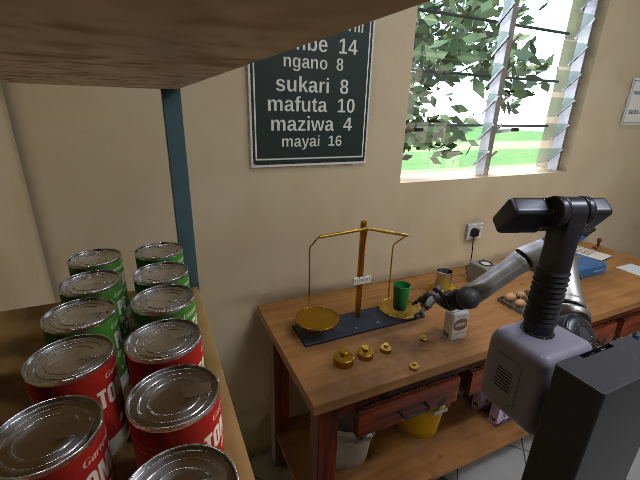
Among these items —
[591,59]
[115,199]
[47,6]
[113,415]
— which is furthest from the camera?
[591,59]

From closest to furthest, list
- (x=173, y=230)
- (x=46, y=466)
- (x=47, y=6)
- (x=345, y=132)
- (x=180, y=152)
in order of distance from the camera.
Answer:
(x=47, y=6), (x=46, y=466), (x=180, y=152), (x=173, y=230), (x=345, y=132)

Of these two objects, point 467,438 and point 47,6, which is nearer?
point 47,6

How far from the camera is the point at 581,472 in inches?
26.35

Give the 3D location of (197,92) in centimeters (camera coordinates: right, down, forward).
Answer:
(-41.3, -49.8, 123.8)

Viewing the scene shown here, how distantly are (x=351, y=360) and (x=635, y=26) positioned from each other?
241.2cm

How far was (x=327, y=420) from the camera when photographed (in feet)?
3.807

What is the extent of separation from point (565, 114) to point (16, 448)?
2636mm

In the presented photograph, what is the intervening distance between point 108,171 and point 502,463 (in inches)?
87.10

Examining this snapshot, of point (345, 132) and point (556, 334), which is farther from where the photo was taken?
point (345, 132)

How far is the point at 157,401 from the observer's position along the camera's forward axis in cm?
31.1

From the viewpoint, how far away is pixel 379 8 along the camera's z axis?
3.17 inches

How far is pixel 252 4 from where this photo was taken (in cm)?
8.0

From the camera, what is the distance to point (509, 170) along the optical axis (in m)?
2.164

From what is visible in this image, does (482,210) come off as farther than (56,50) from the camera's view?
Yes

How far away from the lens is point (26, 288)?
102.0cm

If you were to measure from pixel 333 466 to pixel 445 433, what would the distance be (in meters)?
0.770

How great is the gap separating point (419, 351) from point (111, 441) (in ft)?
3.661

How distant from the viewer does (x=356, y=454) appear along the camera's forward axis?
1.528 m

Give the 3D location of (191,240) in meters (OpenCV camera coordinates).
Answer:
(-0.245, 0.001, 0.698)

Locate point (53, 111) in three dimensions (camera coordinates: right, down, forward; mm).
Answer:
(-796, -384, 1095)

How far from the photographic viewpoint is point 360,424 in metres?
1.219

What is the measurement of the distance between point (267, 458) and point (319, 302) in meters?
0.896
